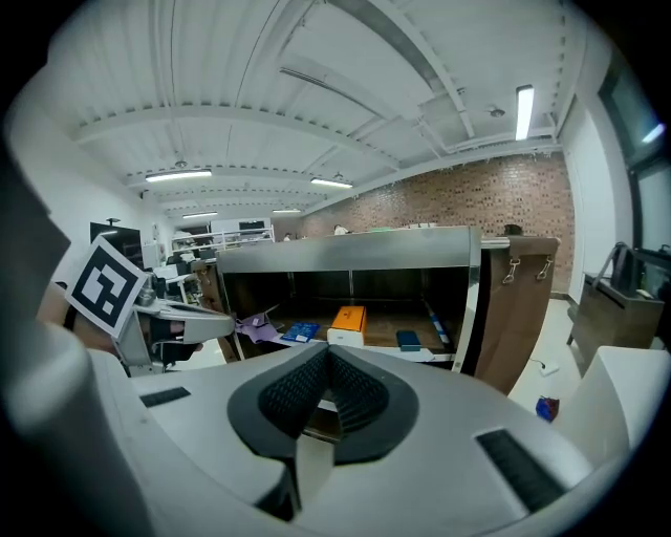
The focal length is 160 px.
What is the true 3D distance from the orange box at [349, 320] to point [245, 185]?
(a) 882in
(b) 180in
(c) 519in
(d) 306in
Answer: b
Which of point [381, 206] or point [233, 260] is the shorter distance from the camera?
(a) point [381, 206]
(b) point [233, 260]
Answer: b
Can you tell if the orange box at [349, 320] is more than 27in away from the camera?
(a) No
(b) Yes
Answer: a
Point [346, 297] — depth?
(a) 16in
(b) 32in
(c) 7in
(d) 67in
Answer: b
